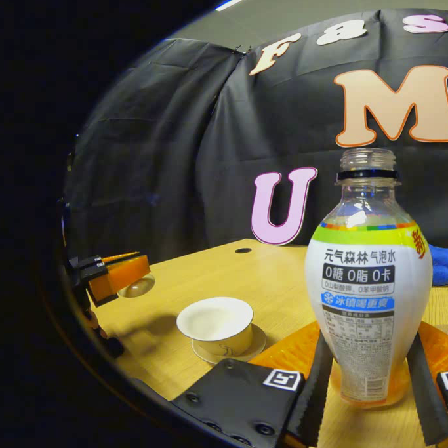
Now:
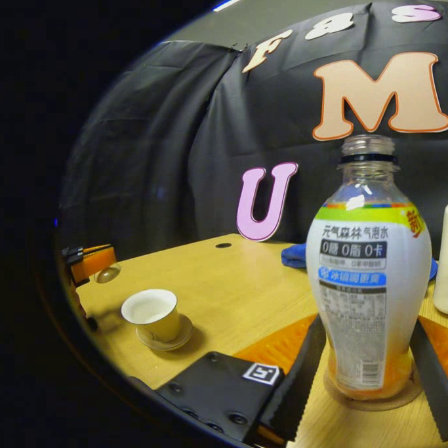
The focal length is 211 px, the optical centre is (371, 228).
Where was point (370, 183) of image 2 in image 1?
moved
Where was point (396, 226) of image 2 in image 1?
moved
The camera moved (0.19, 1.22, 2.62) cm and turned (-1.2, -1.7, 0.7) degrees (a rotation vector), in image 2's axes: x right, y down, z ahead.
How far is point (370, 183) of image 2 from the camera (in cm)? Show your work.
Match in image 1: it moved, so can't triangulate
Estimated depth ≈ 9.9 cm
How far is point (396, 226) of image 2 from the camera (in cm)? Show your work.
Match in image 1: it moved, so can't triangulate
Estimated depth ≈ 9.0 cm
